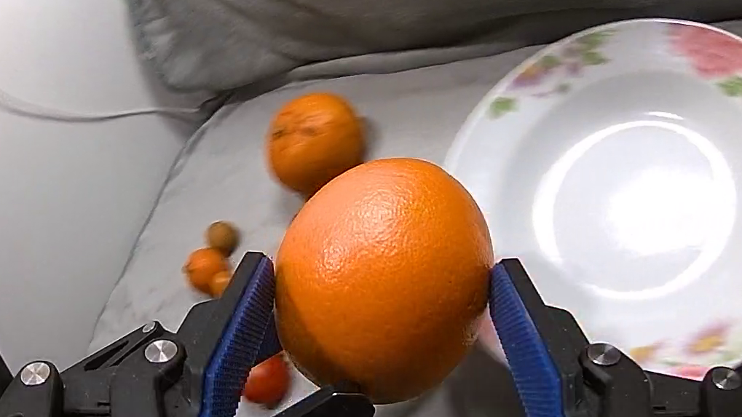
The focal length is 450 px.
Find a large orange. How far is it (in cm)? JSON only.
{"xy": [381, 274], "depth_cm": 10.5}
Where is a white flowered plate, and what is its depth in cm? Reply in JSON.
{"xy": [651, 187], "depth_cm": 17.4}
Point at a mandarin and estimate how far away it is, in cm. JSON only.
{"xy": [312, 140], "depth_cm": 28.6}
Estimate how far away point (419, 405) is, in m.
0.18
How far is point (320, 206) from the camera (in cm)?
12.3
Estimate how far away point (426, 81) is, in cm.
32.5
